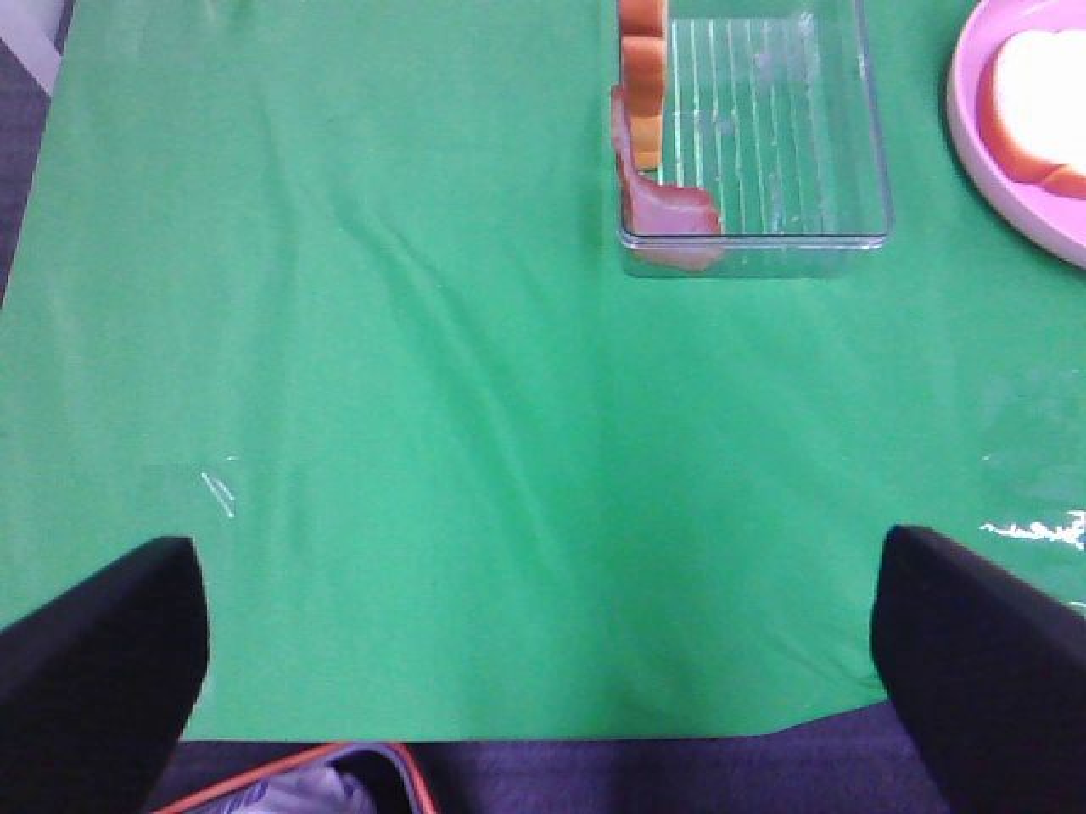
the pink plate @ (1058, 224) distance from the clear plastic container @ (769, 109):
16.2 cm
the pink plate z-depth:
42.5 cm
